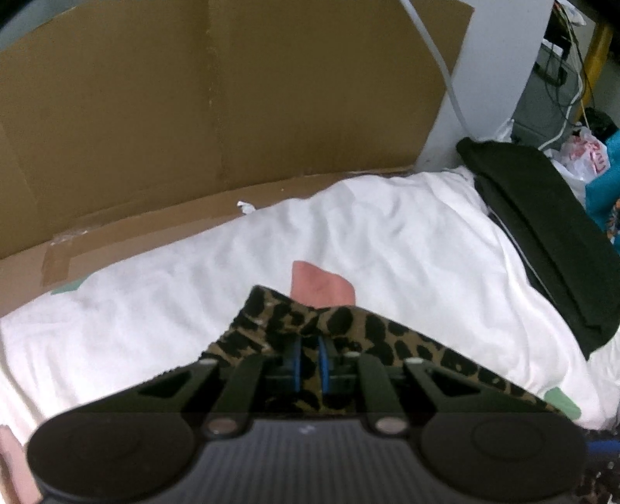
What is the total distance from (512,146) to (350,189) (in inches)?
10.56

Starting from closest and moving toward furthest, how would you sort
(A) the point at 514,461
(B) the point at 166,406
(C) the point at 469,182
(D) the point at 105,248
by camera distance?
(A) the point at 514,461 → (B) the point at 166,406 → (D) the point at 105,248 → (C) the point at 469,182

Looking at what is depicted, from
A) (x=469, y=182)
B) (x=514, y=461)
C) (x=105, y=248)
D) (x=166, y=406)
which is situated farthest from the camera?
(x=469, y=182)

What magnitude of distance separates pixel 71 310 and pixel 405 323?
240 mm

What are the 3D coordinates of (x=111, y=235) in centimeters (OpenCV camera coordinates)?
(-18.9, -3.3, 22.4)

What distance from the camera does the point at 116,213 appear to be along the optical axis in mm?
230

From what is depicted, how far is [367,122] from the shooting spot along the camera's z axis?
0.248 metres

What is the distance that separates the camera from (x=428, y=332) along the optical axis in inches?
6.83

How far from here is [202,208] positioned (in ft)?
0.818

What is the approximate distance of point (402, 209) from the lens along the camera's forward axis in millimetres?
225

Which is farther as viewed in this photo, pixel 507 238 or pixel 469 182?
pixel 469 182

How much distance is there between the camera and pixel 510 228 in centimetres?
22.8

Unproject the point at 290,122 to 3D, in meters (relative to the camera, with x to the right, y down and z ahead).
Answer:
(-0.016, -0.129, 0.226)

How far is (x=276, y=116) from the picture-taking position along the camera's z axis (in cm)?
21.7

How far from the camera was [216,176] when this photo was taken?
0.247m

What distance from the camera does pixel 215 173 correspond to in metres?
0.244

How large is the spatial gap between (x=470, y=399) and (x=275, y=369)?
0.065 meters

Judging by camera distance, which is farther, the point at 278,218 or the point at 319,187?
the point at 319,187

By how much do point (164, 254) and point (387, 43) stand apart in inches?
9.91

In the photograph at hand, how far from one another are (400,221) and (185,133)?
192 millimetres

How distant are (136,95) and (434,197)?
10.56 inches

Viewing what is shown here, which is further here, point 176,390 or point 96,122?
point 96,122

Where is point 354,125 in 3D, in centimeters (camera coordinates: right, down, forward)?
(4.4, -13.9, 24.7)
